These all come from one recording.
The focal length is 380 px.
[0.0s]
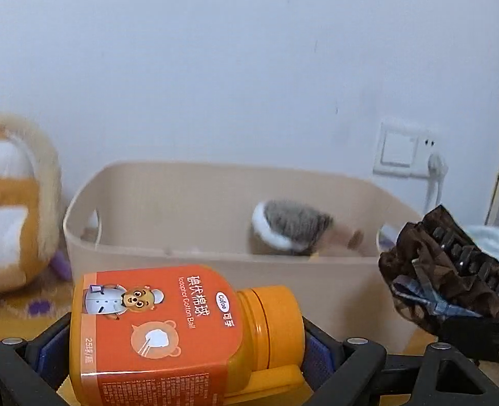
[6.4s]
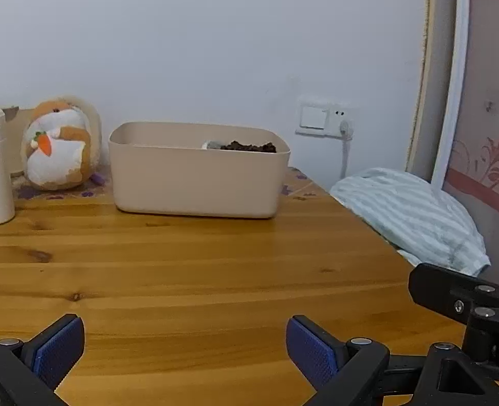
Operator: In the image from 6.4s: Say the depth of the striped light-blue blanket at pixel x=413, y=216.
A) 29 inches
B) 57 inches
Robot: A)
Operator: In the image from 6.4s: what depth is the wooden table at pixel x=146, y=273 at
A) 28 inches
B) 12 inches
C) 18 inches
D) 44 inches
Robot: C)
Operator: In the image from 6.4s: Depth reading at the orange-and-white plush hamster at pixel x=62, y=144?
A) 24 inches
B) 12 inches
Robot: A)
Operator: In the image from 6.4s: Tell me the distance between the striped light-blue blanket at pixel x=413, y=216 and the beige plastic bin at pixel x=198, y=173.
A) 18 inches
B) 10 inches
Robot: A)
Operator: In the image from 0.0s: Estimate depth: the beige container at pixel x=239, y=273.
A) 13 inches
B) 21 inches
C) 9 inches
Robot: C)
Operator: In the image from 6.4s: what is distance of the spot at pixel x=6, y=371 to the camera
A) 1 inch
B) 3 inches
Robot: B)
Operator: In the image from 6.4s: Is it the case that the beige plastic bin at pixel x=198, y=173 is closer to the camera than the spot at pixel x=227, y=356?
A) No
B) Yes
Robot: A)
